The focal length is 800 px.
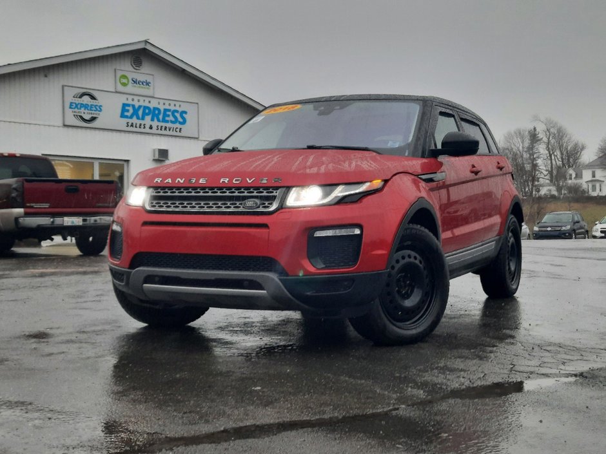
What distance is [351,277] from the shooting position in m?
4.75

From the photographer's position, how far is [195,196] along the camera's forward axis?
4.95 metres

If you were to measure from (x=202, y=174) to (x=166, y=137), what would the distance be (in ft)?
64.6

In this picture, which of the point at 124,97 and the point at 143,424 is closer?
the point at 143,424

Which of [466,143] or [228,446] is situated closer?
[228,446]

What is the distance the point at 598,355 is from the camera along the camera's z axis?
504 centimetres

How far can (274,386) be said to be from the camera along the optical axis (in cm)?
415

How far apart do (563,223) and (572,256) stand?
22.5 m

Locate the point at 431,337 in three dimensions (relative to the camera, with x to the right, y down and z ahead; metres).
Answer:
(0.91, 0.78, 5.62)

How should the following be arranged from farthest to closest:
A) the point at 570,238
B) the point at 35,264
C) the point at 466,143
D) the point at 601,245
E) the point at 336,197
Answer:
the point at 570,238, the point at 601,245, the point at 35,264, the point at 466,143, the point at 336,197

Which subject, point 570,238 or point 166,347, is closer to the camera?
point 166,347

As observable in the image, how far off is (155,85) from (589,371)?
21300mm

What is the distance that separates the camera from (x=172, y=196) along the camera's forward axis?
5.05 metres

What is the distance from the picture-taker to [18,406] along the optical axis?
3.79 meters

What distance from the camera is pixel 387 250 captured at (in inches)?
193

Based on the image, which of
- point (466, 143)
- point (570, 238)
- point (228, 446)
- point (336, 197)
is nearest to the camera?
point (228, 446)

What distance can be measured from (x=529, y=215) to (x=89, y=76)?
2337 inches

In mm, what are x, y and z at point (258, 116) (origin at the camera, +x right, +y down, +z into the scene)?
(-380, -949, 6852)

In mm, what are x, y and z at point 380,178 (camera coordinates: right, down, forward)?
(491, -310, 5035)

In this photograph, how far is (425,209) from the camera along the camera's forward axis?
5.49 metres

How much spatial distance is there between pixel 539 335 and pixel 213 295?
2461 millimetres

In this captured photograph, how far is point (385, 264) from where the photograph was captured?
4.91m

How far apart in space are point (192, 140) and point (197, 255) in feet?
67.3
